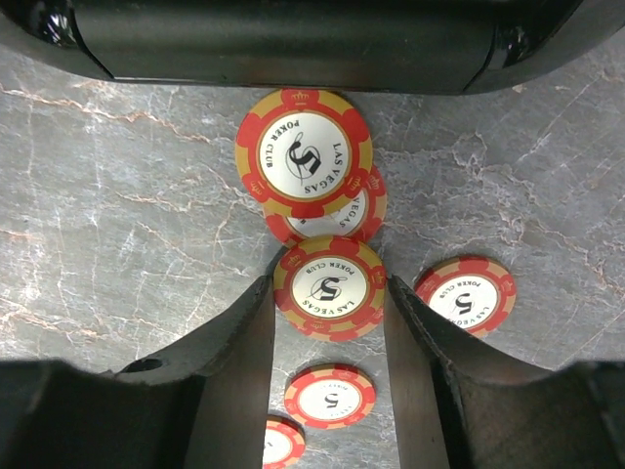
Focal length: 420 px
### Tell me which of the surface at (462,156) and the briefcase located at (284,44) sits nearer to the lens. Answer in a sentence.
Between the surface at (462,156) and the briefcase located at (284,44), the lens is nearest to the briefcase located at (284,44).

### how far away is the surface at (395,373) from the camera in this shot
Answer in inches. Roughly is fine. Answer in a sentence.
From where the picture was taken, the surface at (395,373) is about 4 inches away.

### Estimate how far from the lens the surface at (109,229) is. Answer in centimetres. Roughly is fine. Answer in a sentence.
The surface at (109,229) appears at a camera distance of 14 centimetres.

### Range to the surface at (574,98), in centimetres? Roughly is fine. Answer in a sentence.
Measured from the camera, the surface at (574,98) is 12 centimetres away.

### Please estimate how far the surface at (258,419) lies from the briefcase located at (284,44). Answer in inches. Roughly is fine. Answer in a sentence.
The distance of the surface at (258,419) from the briefcase located at (284,44) is about 3 inches.

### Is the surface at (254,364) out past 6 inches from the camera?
No.

